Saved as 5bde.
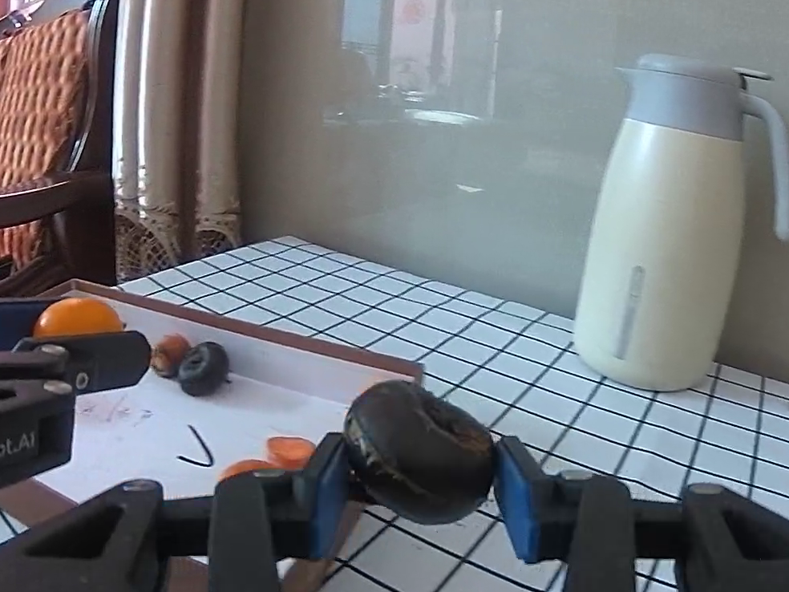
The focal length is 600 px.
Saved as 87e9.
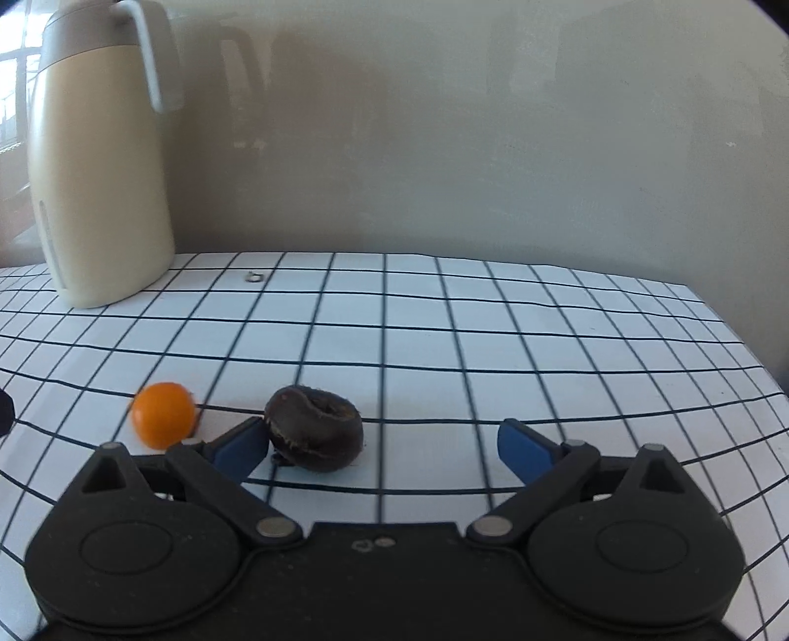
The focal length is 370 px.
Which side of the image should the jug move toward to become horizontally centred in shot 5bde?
left
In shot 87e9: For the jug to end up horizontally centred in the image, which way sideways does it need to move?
right
